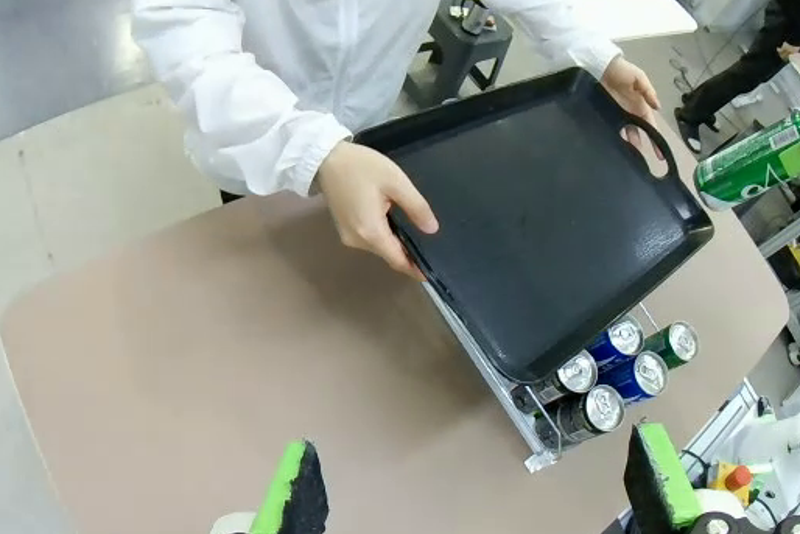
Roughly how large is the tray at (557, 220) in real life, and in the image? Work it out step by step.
Physical size ~ 28.6 cm
Edges: (467, 96), (620, 317)
Size in pixels = sqrt((620 - 467)**2 + (317 - 96)**2) = 269 px
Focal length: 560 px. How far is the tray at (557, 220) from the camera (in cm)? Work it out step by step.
Distance = focal length * physical size / size in pixels = 560 * 28.6 / 269 = 59.5 cm
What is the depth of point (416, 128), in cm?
56.4
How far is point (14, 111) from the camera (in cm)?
148.1
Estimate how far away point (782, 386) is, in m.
2.194
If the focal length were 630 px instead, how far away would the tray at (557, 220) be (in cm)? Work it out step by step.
Distance = focal length * physical size / size in pixels = 630 * 28.6 / 269 = 67.0 cm
